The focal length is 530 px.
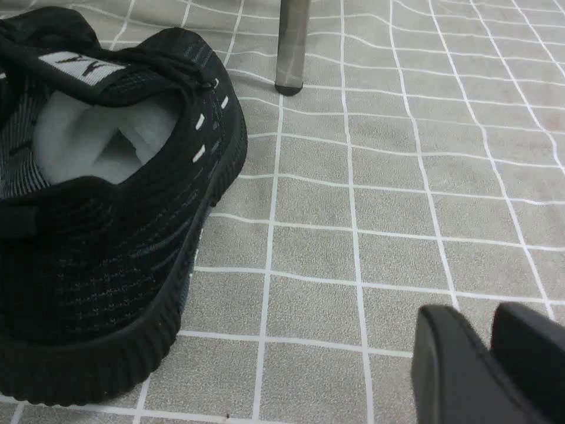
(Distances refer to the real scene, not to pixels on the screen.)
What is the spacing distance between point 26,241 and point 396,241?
0.633ft

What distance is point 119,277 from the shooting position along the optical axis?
7.90 inches

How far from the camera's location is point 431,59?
0.472m

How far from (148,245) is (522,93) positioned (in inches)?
13.62

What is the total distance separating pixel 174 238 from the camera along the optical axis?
224 mm

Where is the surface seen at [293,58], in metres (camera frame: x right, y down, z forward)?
(0.008, -0.115, 0.404)

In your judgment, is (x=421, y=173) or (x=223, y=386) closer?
(x=223, y=386)

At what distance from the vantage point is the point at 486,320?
0.863 ft

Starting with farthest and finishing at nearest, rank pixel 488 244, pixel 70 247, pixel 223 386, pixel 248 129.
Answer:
pixel 248 129 > pixel 488 244 > pixel 223 386 > pixel 70 247

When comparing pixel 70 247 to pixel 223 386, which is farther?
pixel 223 386

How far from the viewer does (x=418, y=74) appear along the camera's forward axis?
45.0 centimetres

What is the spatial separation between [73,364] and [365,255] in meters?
0.160

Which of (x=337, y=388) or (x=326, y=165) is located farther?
(x=326, y=165)

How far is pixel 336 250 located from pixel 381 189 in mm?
63

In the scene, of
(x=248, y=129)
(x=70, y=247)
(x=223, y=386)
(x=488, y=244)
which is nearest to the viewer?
(x=70, y=247)

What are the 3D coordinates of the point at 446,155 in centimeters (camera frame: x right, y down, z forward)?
(11.0, -3.8, 36.6)

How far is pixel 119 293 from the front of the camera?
0.200m

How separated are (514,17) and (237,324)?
17.87 inches

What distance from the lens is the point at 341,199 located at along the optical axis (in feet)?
1.070

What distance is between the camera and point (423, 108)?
41.0cm

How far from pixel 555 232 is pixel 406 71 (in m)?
0.197

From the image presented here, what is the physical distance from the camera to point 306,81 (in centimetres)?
43.4

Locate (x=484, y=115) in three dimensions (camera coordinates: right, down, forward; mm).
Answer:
(150, -71, 406)
